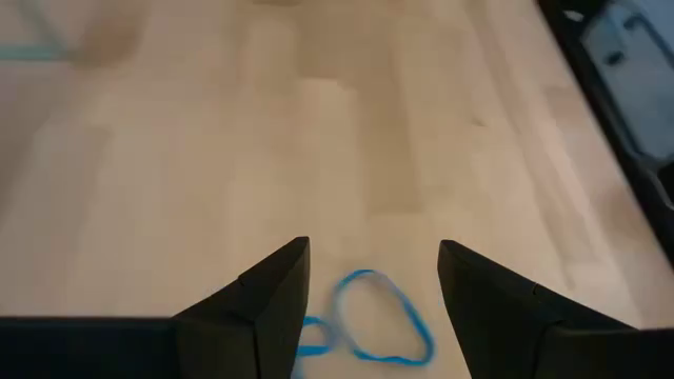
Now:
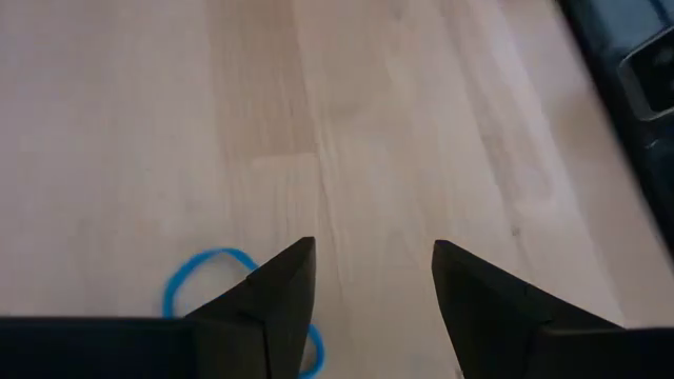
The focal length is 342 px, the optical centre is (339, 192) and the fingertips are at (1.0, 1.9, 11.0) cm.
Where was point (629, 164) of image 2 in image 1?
[664, 247]
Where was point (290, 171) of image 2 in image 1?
[408, 223]
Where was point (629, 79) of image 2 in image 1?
[657, 181]
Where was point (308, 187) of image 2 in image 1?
[420, 236]
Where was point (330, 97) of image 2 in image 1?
[432, 178]
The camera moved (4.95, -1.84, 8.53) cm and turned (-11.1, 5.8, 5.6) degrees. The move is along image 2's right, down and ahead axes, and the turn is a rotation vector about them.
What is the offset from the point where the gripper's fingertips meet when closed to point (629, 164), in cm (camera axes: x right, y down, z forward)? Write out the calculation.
Match in image 1: (664, 247)
Lens distortion: small
With the camera's turn undone = (664, 247) rotated by (11.1, -5.8, -5.6) degrees = (603, 151)
Parallax in x = 603 - 629 = -26 px
Pixels from centre = 603 - 339 = 264 px
Depth = (focal length × move right - pixels from centre × move ahead) / parallax = (342 × 4.95 - 264 × 8.53) / (-26) = (1692.9 - 2251.92) / (-26) = -559.02 / (-26) = 21.5 cm
Right of the camera ≈ 18.5 cm
Down from the camera ≈ -1.8 cm
Offset = (right, down, depth) - fingertips = (18.5, -1.8, 21.5) - (1.0, 1.9, 11.0) = (17.5, -3.7, 10.5) cm
Is that point where the fingertips would close? no
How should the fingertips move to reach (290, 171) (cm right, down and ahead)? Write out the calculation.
Match in image 1: (408, 223)
Lens distortion: small
With the camera's turn undone = (408, 223) rotated by (11.1, -5.8, -5.6) degrees = (372, 151)
Parallax in x = 372 - 290 = 82 px
Pixels from centre = 372 - 339 = 33 px
Depth = (focal length × move right - pixels from centre × move ahead) / parallax = (342 × 4.95 - 33 × 8.53) / 82 = (1692.9 - 281.49) / 82 = 1411.41 / 82 = 17.2 cm
Right of the camera = (x - centre x) × depth / focal length = (290 - 339) × 17.2 / 342 = -2.5 cm
Down from the camera = (y - centre y) × depth / focal length = (171 - 192) × 17.2 / 342 = -1.1 cm
Offset = (right, down, depth) - fingertips = (-2.5, -1.1, 17.2) - (1.0, 1.9, 11.0) = (-3.5, -3.0, 6.2) cm
Is that point where the fingertips would close? no
